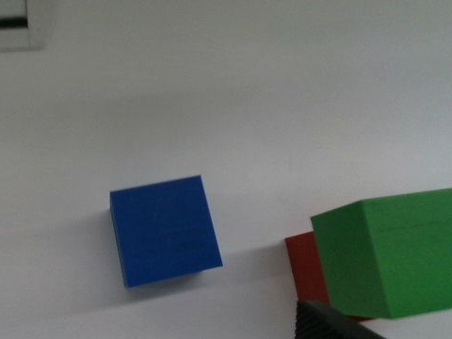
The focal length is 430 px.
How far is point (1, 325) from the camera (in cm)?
25.7
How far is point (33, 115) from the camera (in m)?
0.28
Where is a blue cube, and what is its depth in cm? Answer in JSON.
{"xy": [164, 234], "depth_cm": 21.6}
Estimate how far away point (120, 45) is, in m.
0.29
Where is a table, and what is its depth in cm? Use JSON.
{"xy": [2, 169], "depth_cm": 27.2}
